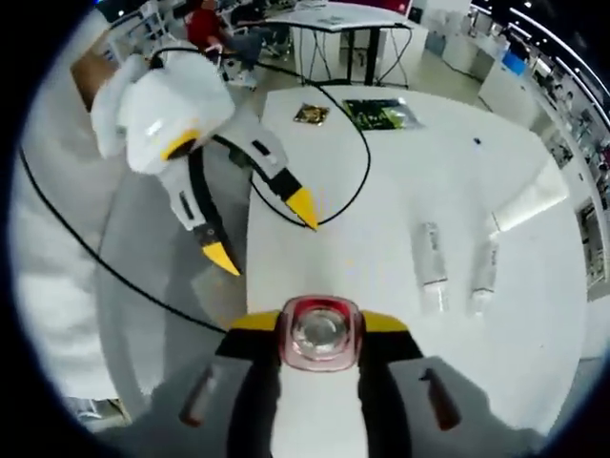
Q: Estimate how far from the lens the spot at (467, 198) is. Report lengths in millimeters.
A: approx. 288 mm
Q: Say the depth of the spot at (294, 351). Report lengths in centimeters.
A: approx. 8.4 cm
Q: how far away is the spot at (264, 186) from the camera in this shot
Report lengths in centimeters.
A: approx. 30.2 cm
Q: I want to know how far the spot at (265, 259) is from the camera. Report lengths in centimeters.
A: approx. 25.9 cm
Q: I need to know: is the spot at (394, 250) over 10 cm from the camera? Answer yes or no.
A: yes
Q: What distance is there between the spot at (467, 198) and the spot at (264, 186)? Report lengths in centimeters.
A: approx. 35.6 cm
